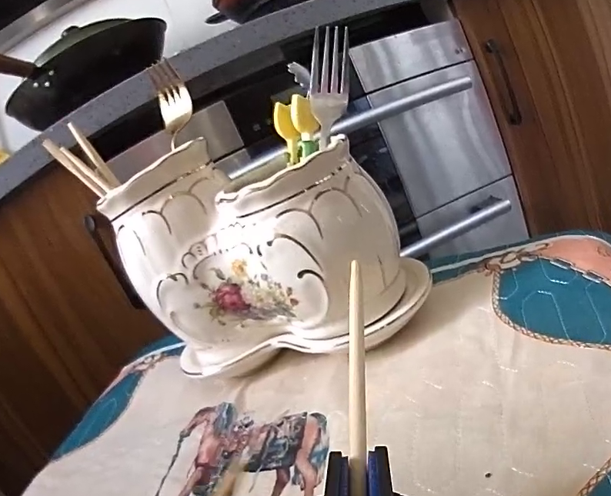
- the ceramic holder at (x=252, y=274) depth estimate (millimetres): 258
- shallower of the surface at (x=462, y=344) and the surface at (x=159, y=266): surface at (x=462, y=344)
- range the surface at (x=320, y=93) to the surface at (x=383, y=327) (millimetres): 148
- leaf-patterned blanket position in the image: Not visible.
